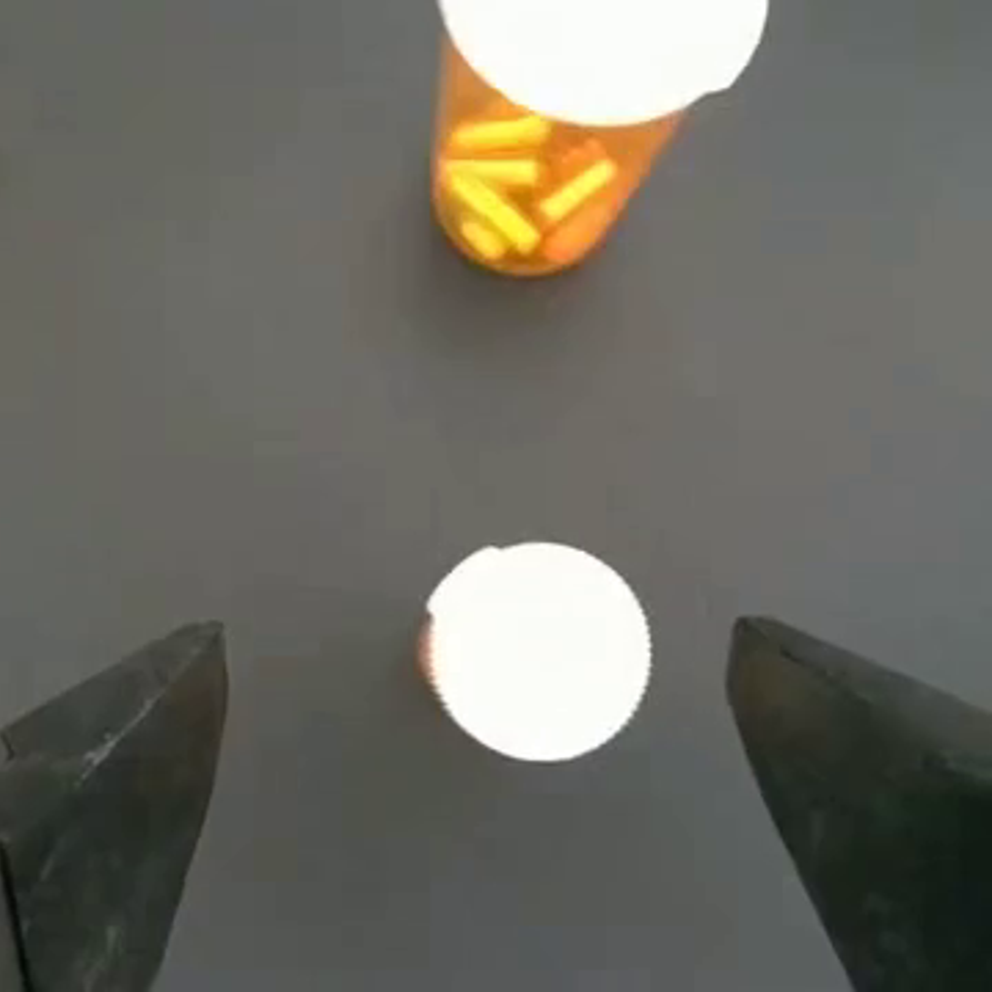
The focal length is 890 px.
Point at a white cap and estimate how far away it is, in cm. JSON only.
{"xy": [535, 648], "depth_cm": 10.8}
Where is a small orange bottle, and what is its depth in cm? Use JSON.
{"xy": [571, 78], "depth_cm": 12.0}
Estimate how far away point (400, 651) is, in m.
0.173
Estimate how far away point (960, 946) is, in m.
0.069
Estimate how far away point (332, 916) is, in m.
0.164
